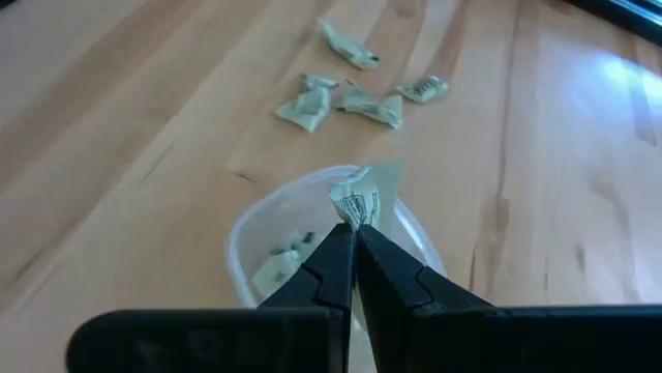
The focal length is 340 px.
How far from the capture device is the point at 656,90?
381 mm

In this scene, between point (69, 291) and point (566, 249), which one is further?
point (566, 249)

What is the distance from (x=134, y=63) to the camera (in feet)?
0.756

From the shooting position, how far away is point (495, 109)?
29.8 cm

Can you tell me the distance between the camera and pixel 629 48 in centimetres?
41.3

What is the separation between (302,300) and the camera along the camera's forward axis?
61 millimetres

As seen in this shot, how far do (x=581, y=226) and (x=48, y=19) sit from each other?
41.6 centimetres

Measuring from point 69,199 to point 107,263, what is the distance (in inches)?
1.70

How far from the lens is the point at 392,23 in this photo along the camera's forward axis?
0.320 meters

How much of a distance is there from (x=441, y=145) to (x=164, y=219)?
200 millimetres

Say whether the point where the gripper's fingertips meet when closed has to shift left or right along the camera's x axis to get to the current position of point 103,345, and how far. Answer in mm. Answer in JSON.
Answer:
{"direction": "left", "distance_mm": 34}

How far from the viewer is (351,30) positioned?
0.987 feet

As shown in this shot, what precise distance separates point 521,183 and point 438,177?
7.4 centimetres

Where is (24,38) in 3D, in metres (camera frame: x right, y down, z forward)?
(-0.199, -0.095, 0.219)

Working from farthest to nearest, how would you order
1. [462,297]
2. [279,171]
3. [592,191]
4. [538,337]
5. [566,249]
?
[592,191], [566,249], [279,171], [462,297], [538,337]

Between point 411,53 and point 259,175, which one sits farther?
point 411,53

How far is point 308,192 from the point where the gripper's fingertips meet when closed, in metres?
0.050

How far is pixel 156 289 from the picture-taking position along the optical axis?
0.171 meters

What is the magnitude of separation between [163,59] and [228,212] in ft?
0.416

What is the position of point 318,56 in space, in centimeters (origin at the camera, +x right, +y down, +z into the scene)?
(-0.8, -10.5, 27.6)

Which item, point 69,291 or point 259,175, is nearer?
point 69,291

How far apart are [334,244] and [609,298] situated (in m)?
0.250

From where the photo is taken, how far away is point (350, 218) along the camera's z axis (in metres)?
0.110

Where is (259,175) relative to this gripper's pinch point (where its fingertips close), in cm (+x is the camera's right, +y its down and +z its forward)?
(-5.4, -2.5, 10.5)

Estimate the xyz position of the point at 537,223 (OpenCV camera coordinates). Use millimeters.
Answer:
(155, 28, 249)

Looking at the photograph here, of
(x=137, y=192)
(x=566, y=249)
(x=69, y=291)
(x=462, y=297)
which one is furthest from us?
(x=566, y=249)

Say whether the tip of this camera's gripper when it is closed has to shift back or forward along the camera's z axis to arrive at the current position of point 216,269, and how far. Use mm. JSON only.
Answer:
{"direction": "forward", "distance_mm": 73}
